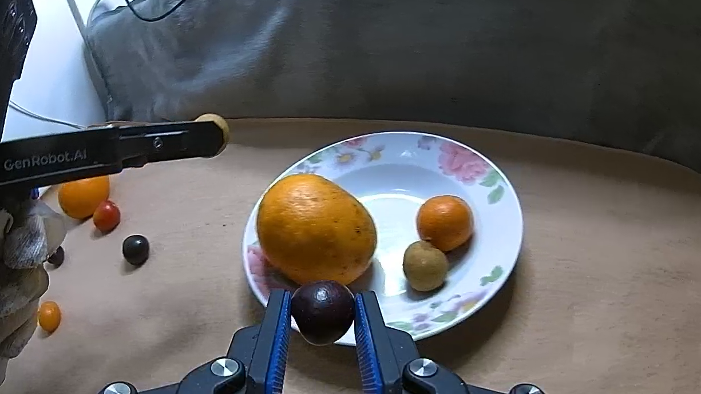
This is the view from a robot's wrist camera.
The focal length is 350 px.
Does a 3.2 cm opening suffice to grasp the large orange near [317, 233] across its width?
no
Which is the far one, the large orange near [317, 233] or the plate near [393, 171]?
plate
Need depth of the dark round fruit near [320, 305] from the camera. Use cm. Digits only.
11
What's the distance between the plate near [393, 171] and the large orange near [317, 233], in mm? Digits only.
117
